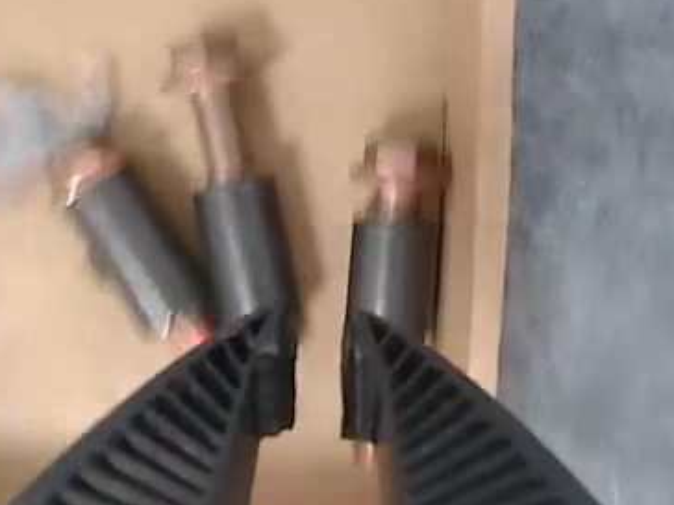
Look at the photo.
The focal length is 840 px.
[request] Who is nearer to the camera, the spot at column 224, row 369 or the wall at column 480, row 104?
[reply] the spot at column 224, row 369
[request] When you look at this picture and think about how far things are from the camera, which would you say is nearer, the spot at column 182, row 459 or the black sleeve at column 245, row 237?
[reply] the spot at column 182, row 459
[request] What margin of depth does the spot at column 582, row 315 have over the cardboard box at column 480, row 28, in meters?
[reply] ~0.042 m
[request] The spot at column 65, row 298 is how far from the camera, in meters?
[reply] ~0.202 m
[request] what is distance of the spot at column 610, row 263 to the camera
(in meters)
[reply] ~0.202 m
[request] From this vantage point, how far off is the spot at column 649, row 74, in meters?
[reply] ~0.193 m
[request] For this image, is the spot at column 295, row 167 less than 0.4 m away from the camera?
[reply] yes
